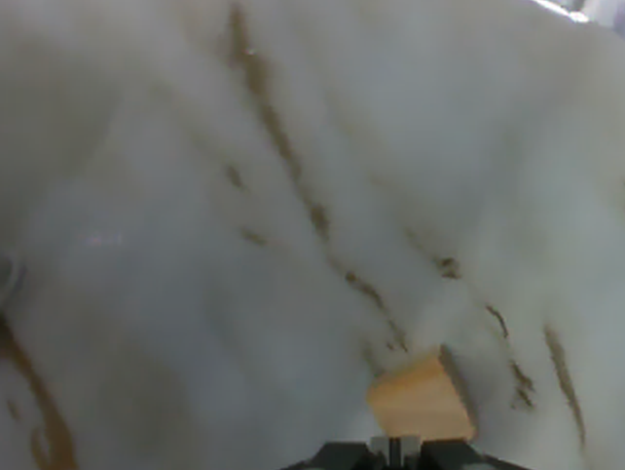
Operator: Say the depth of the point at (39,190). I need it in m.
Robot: 0.356 m
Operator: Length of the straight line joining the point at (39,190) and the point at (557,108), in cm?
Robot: 20.2 cm
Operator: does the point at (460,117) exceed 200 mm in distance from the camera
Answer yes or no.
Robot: yes
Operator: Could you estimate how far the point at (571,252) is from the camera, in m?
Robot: 0.320 m
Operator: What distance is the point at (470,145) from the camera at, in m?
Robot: 0.325 m
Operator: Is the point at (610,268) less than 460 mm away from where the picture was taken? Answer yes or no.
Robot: yes
